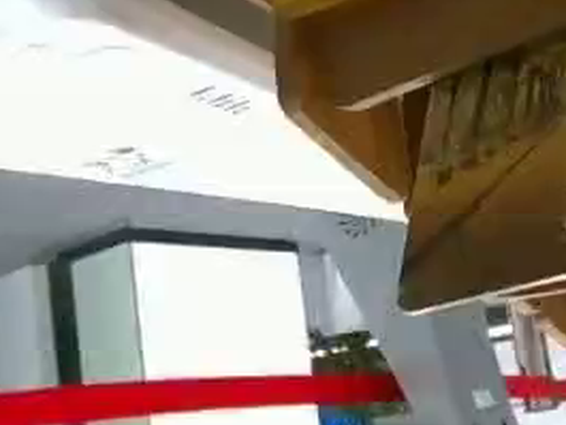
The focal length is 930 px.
Judging by eye, the surface at (445, 20) is 5 in from the camera.
The camera sees the surface at (419, 379) at a depth of 59 in.
Taking depth into account, the surface at (246, 24) and the surface at (445, 20) are 4 in apart.
Of the pair the surface at (483, 54) and the surface at (246, 24), the one farther out is the surface at (246, 24).
Between the surface at (441, 229) and the surface at (250, 88), the nearer to the camera turns out to be the surface at (441, 229).
